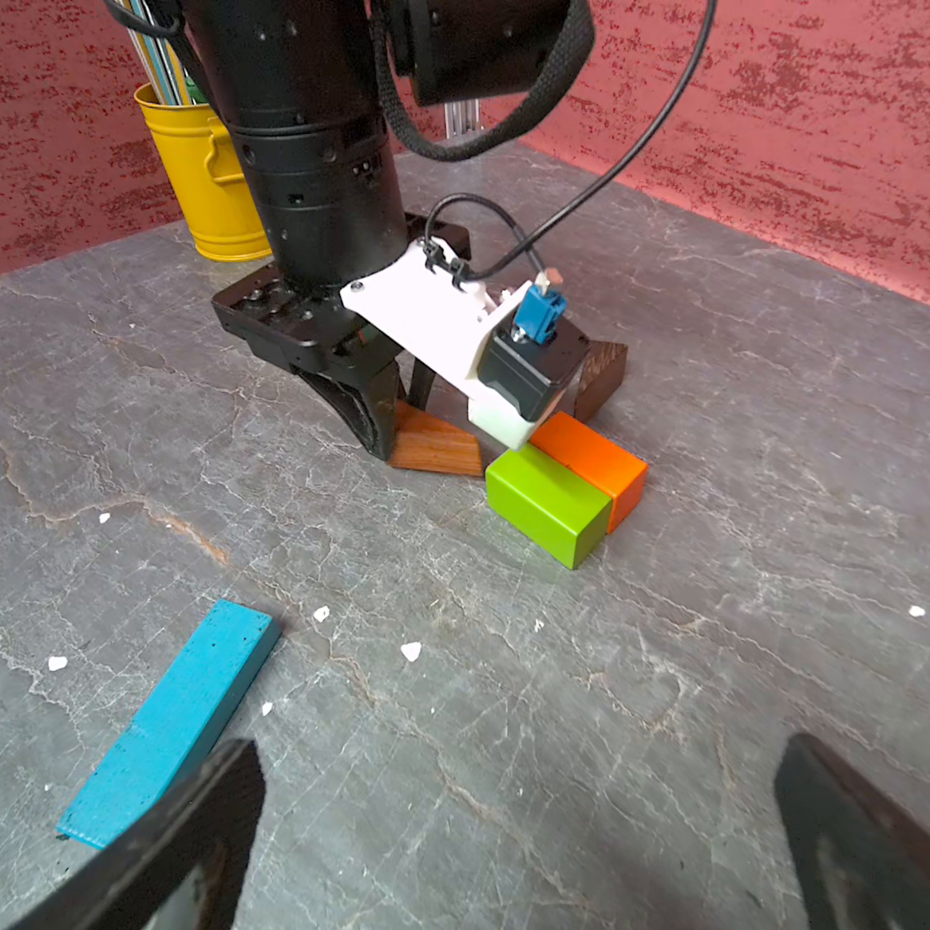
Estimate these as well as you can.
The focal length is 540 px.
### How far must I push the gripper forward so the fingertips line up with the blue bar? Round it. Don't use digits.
Eight centimetres

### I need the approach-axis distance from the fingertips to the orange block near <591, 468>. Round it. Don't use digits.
Nineteen centimetres

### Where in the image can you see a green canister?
Not in the image

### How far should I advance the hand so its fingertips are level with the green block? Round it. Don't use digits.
Seventeen centimetres

